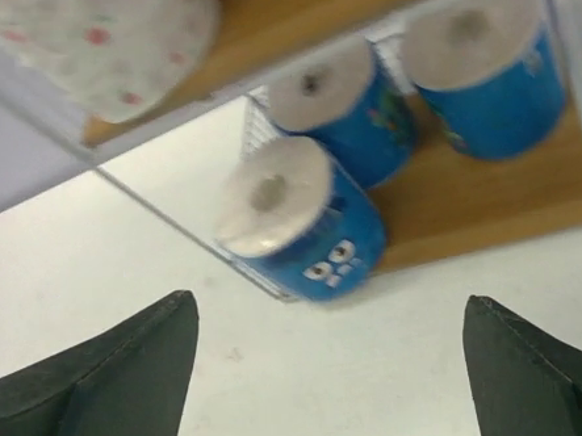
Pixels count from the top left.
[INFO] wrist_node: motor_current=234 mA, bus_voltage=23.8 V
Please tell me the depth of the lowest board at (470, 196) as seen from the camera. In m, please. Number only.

0.476

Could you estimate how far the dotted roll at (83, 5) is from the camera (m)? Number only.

0.297

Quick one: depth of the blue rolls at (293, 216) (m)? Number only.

0.432

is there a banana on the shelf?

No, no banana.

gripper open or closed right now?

It's open, with the two black fingers well apart.

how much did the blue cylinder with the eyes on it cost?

Can't tell the price from a photo.

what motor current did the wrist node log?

234 mA

